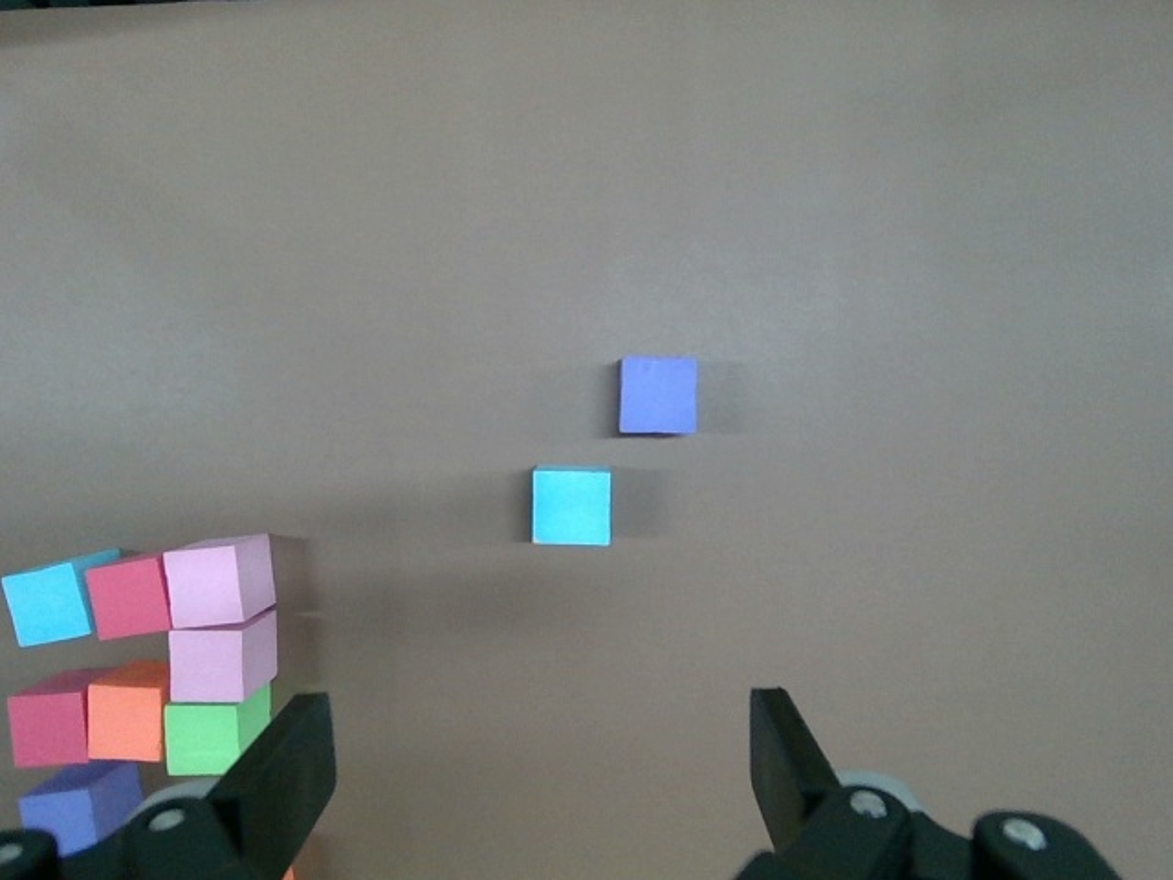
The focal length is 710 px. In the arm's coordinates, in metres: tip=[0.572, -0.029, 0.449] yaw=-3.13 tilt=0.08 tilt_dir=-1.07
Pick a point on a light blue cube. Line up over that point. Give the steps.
Light blue cube: at (572, 495)
Spot straight below the gripper: (590, 495)
Error right in the picture ≈ -0.014 m
Error up in the picture ≈ 0.000 m
Picture right, in the arm's axes = (cos(yaw), sin(yaw)) = (cos(-3.13), sin(-3.13)) = (-1.000, -0.012)
Picture up, in the arm's axes = (-sin(yaw), cos(yaw)) = (0.012, -1.000)
Move = error right × picture right + error up × picture up = -0.014 × (-1.000, -0.012) + 0.000 × (0.012, -1.000) = (0.014, 0.000) m
Goal = tip + move = (0.572, -0.029) + (0.014, 0.000) = (0.586, -0.029) m
Length of the move = √(0.014² + 0.000²) = 0.014 m
Lined up already (within 0.02 m)? 0.014 < 0.02, so yes
